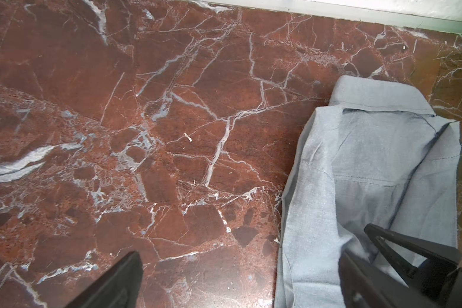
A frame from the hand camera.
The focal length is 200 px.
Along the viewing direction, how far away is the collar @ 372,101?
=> Approximately 25.2 cm
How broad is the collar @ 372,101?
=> Approximately 3.7 cm
